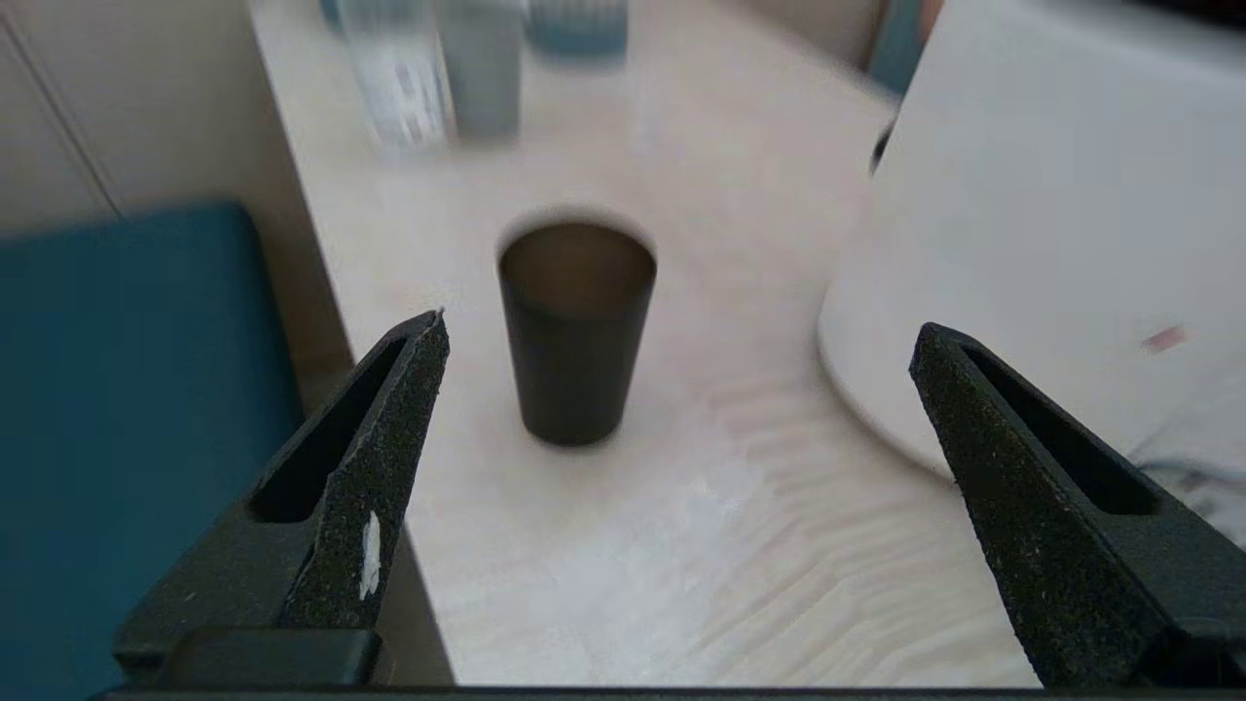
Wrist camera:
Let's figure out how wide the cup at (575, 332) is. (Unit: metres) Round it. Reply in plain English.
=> The cup at (575, 332) has a width of 0.07 m.
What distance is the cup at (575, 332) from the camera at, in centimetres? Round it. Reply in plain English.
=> The estimated depth of the cup at (575, 332) from the camera is 29 cm.
